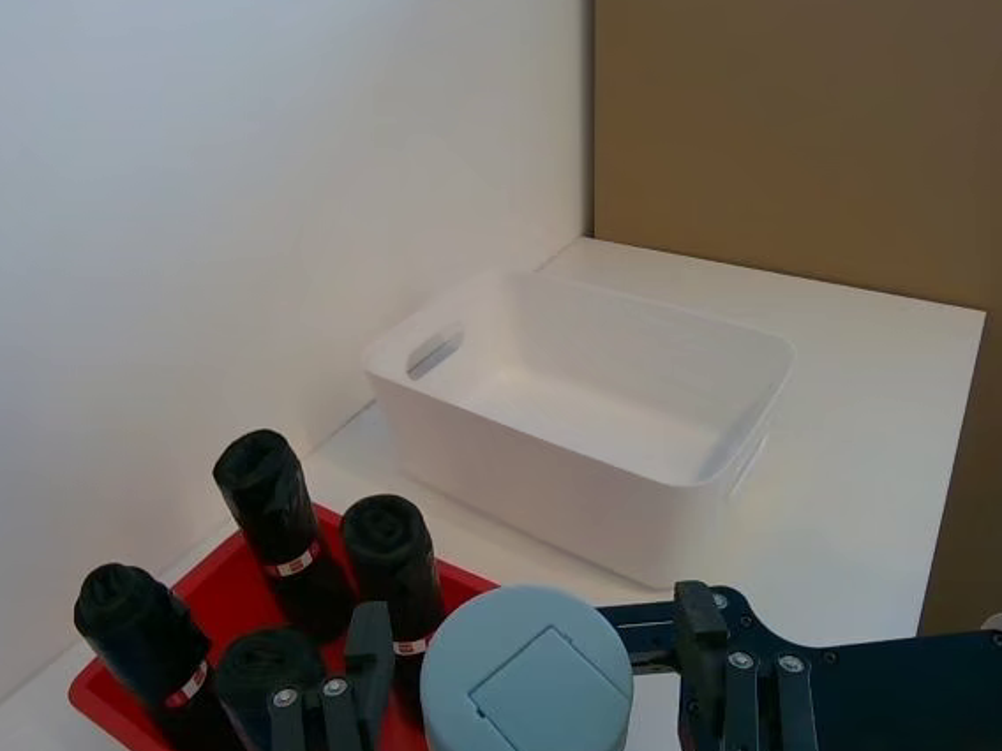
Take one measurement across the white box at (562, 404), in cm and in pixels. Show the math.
Actual size ≈ 21.8 cm
Edges: (512, 524), (610, 291)
Apparent size = √((610 - 512)² + (524 - 291)²) = 253 px
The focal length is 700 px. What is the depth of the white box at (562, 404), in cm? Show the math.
Depth = focal length × actual size / apparent size = 700 × 21.8 / 253 = 60.3 cm
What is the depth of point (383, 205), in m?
0.639
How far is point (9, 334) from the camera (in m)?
0.401
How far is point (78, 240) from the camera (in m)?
0.421
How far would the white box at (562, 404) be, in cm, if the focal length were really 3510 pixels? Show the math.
Depth = focal length × actual size / apparent size = 3510 × 21.8 / 253 = 302.4 cm
